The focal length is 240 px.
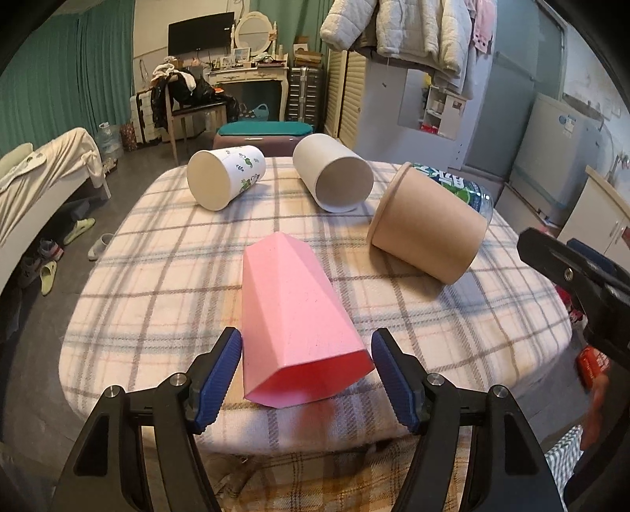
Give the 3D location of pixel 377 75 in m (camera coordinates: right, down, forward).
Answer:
(0.336, -0.908, 0.828)

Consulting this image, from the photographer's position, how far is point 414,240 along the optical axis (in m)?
0.177

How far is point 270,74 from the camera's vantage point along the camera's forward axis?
5.270 feet

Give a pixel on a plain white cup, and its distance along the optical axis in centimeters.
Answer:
(333, 177), 23.7 centimeters

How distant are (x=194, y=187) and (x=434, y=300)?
281mm

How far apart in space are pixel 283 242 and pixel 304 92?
2.244 metres

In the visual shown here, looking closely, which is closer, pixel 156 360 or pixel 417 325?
pixel 156 360

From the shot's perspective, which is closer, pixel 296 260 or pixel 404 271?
pixel 296 260

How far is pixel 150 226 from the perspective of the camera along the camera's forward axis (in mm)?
238

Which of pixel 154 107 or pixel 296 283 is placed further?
pixel 154 107

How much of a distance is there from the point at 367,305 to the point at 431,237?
7.3 centimetres

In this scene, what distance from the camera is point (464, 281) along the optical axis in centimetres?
20.9

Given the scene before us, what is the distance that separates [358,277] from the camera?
0.204 metres

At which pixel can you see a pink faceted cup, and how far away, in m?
(293,315), 0.105 m

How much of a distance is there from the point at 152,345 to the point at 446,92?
1512mm

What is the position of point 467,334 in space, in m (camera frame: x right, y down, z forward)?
(0.134, 0.054, 0.165)

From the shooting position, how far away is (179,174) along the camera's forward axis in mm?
330

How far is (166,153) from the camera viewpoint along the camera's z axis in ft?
5.832

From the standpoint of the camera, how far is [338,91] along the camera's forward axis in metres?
1.546
